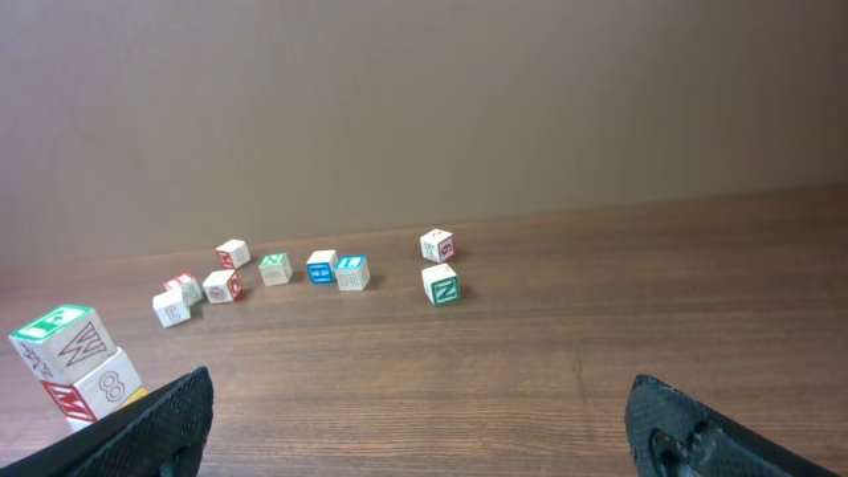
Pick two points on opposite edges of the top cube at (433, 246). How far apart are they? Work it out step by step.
Physical span ≈ 4.1 cm
Edges: (421, 249), (454, 243)
Span in the image = √((454 − 421)² + (249 − 243)²) = 34 px
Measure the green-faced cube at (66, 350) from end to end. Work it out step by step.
Physical span ≈ 3.9 cm
Edges: (46, 314), (81, 376)
Span in the image = √((81 − 46)² + (376 − 314)²) = 71 px
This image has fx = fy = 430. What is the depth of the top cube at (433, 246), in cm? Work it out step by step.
Distance = focal length × physical span / span in the image = 430 × 4.1 / 34 = 51.9 cm
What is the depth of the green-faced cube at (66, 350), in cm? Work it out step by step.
Distance = focal length × physical span / span in the image = 430 × 3.9 / 71 = 23.6 cm
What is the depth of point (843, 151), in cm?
55.1
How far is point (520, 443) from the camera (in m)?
0.292
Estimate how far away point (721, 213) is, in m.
0.543
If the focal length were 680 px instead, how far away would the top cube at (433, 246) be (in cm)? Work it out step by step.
Distance = focal length × physical span / span in the image = 680 × 4.1 / 34 = 82.0 cm
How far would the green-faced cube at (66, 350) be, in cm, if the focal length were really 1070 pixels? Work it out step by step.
Distance = focal length × physical span / span in the image = 1070 × 3.9 / 71 = 58.8 cm
